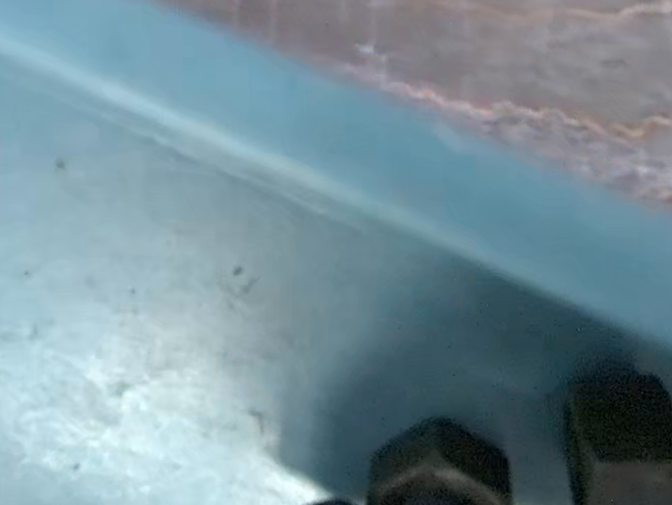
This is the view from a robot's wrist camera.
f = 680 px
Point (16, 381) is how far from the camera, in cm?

11.2 centimeters

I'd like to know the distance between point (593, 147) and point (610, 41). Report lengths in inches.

0.5 inches

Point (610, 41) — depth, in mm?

91 millimeters

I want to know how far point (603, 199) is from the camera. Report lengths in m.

0.096 meters

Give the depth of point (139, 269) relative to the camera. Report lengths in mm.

105 millimeters

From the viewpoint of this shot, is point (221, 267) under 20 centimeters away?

Yes

